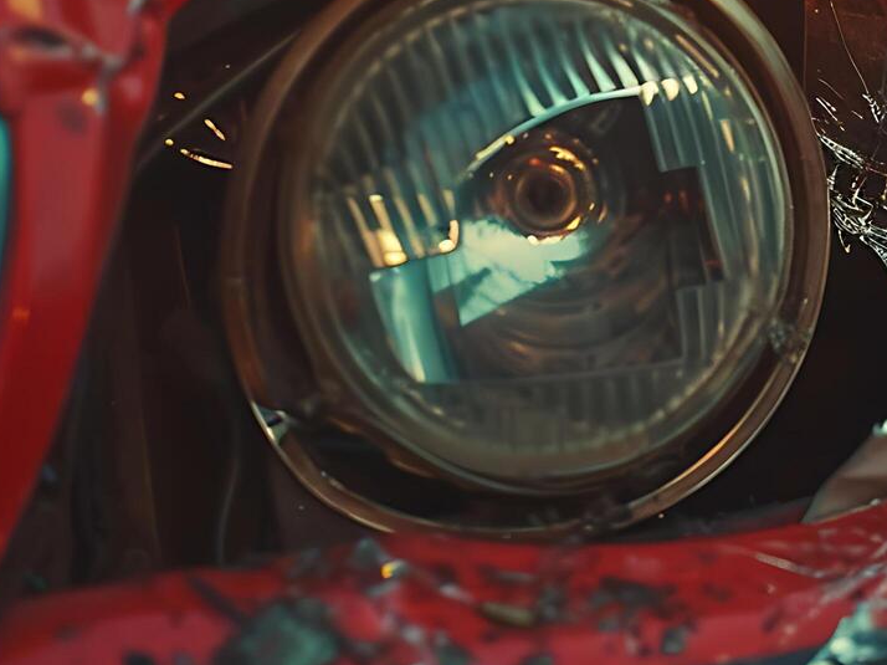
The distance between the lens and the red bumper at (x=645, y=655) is 96.1 cm.
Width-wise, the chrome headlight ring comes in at 19.5 cm.
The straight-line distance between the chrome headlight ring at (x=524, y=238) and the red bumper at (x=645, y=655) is 14.6 cm.
